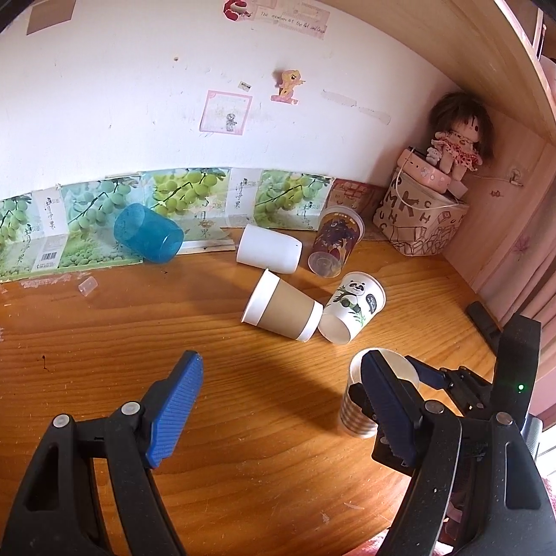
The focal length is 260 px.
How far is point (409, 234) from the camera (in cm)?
52.1
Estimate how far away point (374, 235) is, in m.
0.58
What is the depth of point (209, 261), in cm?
39.1
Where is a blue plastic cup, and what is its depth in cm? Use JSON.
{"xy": [146, 232], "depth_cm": 33.2}
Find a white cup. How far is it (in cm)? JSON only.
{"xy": [263, 248], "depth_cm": 37.0}
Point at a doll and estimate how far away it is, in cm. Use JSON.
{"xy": [460, 120], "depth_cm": 38.2}
